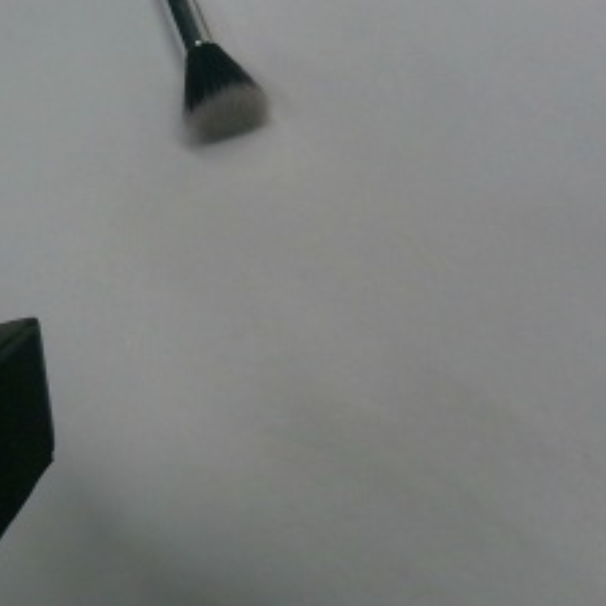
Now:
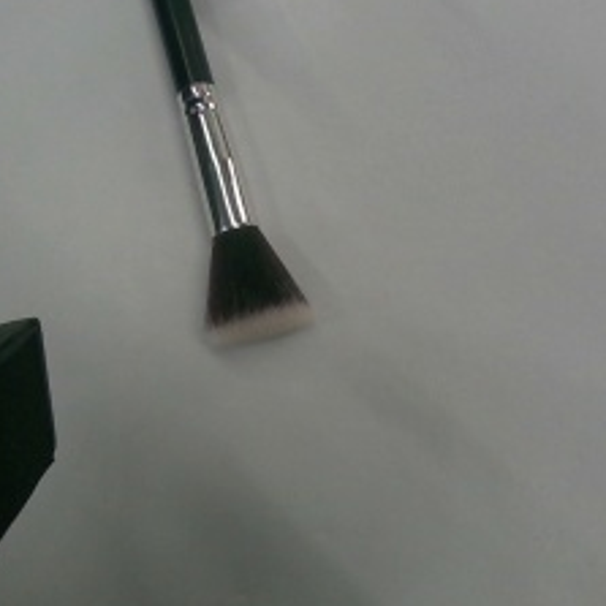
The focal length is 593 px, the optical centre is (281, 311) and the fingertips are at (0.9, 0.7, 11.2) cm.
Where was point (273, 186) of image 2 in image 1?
[233, 22]
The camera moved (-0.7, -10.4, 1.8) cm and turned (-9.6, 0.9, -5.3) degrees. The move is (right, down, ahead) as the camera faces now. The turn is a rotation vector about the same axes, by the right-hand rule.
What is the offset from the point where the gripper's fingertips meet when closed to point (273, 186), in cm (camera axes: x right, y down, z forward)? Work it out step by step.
Same point in image 1: (233, 22)
Lens distortion: small
Without the rotation = (233, 22) rotated by (9.6, -0.9, 5.3) degrees = (253, -118)
Parallax in y = -118 - 186 = -304 px
Pixels from centre = -118 - 311 = -429 px
Depth = (focal length · move down - pixels from centre · move ahead) / parallax = (593 · (-10.4) - (-429) · 1.8) / (-304) = (-6167.2 - (-772.2)) / (-304) = -5395 / (-304) = 17.7 cm
Right of the camera = (x - centre x) · depth / focal length = (273 - 281) · 17.7 / 593 = -0.2 cm
Down from the camera = (y - centre y) · depth / focal length = (186 - 311) · 17.7 / 593 = -3.7 cm
Offset = (right, down, depth) - fingertips = (-0.2, -3.7, 17.7) - (0.9, 0.7, 11.2) = (-1.1, -4.4, 6.5) cm
If I closed now, would that point be between the fingertips? no
